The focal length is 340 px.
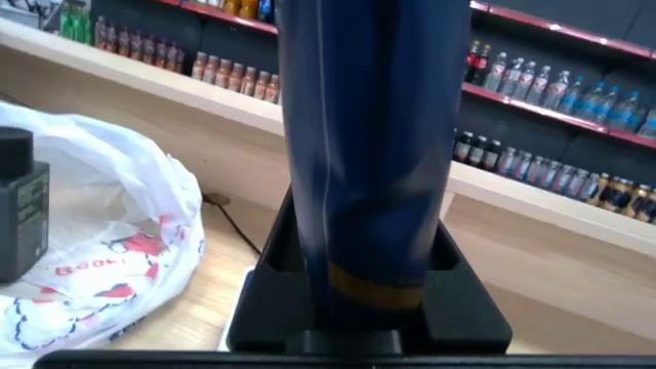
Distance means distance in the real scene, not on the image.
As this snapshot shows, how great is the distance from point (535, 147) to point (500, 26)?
0.707 metres

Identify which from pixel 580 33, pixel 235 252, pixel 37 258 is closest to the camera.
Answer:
pixel 37 258

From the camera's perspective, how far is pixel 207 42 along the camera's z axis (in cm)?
200.1

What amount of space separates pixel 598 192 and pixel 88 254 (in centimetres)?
211.8

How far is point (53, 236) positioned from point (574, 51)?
231.9 centimetres

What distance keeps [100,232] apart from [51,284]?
9.6 cm

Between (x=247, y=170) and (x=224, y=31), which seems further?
(x=224, y=31)

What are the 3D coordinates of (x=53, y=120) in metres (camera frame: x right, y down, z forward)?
(-0.298, -0.072, 0.360)

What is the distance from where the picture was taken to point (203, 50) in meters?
2.019

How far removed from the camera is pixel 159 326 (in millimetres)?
309

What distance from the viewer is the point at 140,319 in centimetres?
30.8

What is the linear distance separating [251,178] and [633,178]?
2301mm

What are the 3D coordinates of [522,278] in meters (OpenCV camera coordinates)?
(0.317, 0.150, 0.549)

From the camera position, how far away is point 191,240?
0.364 m

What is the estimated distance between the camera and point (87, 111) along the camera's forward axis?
0.592m

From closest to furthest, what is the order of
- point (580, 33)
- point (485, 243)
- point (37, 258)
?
point (37, 258), point (485, 243), point (580, 33)

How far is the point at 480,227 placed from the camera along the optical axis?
52.7cm

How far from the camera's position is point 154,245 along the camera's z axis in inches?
15.86

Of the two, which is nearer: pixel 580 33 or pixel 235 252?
pixel 235 252

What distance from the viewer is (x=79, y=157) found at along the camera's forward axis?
386mm

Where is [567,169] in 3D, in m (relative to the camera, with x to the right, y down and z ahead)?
(1.230, -0.088, 1.725)

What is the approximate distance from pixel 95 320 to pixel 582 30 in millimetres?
2346
